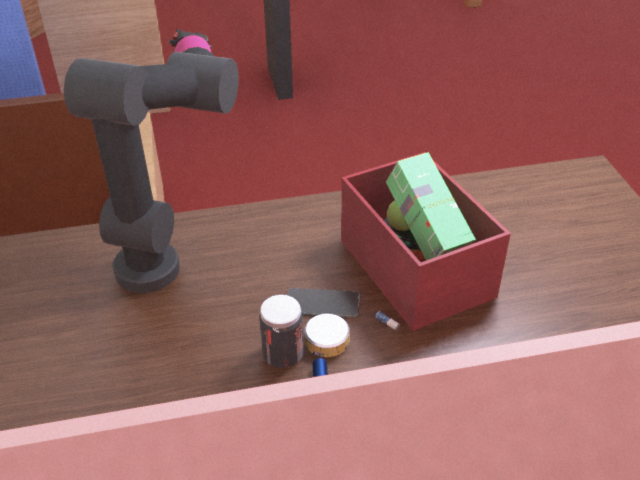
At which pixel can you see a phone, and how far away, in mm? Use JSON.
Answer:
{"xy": [326, 302], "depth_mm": 1527}

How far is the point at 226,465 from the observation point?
2.600 feet

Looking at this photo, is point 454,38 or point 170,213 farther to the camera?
point 454,38

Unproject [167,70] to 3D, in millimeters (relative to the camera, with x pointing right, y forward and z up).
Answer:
(-273, 1371, 303)

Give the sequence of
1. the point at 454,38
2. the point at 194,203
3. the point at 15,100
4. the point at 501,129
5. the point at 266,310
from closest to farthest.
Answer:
the point at 266,310, the point at 15,100, the point at 194,203, the point at 501,129, the point at 454,38

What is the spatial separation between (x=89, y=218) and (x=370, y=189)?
1474 mm

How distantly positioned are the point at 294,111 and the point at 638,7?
7.246 ft

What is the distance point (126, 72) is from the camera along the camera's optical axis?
1.278m

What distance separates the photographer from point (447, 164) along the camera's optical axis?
10.505 feet

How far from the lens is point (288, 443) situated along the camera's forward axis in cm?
79.0

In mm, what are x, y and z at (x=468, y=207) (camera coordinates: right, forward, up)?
(296, 1529, 65)

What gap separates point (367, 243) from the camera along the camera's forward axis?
155.2 centimetres

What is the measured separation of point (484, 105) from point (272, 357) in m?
2.470

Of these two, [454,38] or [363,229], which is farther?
[454,38]

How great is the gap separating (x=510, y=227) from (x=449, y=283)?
13.53 inches

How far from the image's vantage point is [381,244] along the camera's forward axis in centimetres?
149.0

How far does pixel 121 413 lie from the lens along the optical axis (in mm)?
731

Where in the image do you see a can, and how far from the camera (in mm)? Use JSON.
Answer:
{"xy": [327, 335], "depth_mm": 1425}

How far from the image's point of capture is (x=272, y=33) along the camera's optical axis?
345.8 cm
